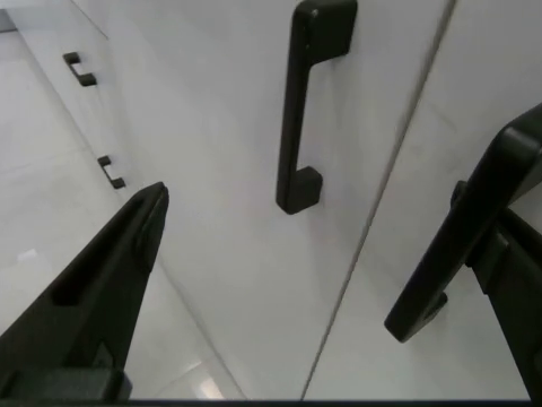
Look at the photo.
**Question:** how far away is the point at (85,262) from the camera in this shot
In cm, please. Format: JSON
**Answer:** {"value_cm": 8.8}

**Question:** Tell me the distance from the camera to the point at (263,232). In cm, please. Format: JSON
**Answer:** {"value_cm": 25.8}

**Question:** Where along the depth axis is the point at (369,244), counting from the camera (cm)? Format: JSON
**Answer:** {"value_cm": 16.0}

